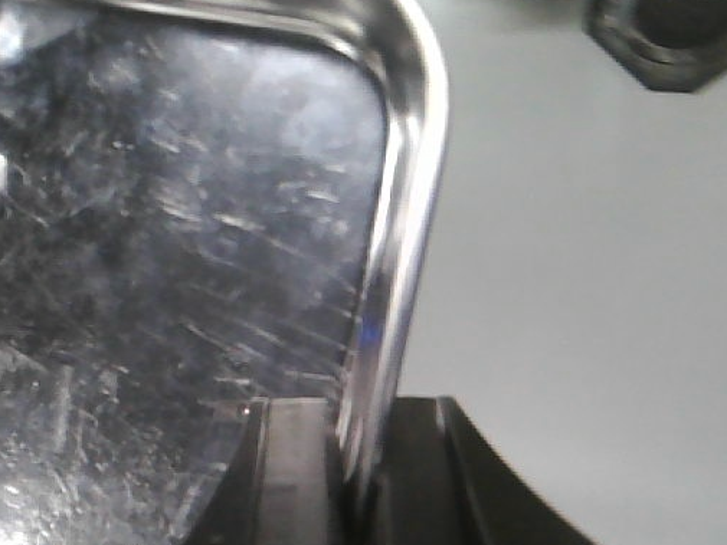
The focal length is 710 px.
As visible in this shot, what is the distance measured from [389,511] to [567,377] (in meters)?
1.150

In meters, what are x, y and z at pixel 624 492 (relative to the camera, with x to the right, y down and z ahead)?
(0.393, 0.333, 1.094)

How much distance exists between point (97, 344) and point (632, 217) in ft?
4.075

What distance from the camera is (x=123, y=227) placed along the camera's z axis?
166mm

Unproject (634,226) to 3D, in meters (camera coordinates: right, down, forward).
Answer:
(0.478, -0.082, 1.269)

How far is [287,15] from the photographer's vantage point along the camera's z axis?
171 mm

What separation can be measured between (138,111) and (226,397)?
74 millimetres

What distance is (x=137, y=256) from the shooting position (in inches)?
6.48

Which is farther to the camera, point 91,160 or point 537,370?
point 537,370

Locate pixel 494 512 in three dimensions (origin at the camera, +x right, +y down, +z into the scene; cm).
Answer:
(1.5, 2.7, 8.0)

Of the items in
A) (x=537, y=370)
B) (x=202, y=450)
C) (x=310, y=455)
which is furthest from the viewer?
(x=537, y=370)

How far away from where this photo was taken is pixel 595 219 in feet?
4.199

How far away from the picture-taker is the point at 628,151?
4.275 ft

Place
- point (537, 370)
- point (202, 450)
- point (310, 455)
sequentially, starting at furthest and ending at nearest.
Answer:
point (537, 370) > point (202, 450) > point (310, 455)

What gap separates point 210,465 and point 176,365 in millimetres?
23

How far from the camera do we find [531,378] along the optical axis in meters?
1.183

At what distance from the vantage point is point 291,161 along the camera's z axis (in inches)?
6.53

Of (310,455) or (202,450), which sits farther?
(202,450)

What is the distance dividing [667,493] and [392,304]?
1083mm

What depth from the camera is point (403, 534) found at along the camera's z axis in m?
0.087

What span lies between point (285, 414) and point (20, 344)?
8.7cm

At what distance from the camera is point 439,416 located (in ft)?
0.343
